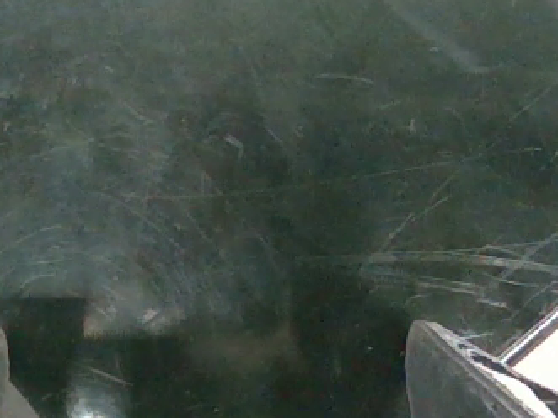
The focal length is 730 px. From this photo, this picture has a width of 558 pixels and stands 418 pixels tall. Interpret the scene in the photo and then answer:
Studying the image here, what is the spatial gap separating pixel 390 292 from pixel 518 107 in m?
0.048

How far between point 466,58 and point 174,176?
2.61 inches

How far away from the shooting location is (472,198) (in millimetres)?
157

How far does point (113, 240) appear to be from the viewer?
15.1cm

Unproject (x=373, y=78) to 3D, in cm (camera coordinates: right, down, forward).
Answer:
(1.9, -2.7, 15.7)

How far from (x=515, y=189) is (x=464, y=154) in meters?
0.013

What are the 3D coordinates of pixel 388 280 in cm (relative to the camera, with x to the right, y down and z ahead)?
(2.2, 1.5, 15.4)

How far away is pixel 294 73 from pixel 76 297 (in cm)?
6.6

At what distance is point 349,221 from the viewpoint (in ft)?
0.507

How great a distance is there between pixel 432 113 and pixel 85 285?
0.267 ft

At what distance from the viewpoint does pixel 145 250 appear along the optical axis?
151 mm

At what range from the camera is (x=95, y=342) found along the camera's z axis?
14.9cm

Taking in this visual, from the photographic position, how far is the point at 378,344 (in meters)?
0.153

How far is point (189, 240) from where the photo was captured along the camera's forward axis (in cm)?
15.2

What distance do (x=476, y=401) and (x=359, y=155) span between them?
62 mm

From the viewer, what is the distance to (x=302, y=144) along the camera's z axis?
0.508ft

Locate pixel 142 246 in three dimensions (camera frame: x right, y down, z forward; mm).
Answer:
(-29, 8, 151)

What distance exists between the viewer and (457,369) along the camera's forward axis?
11.9 centimetres
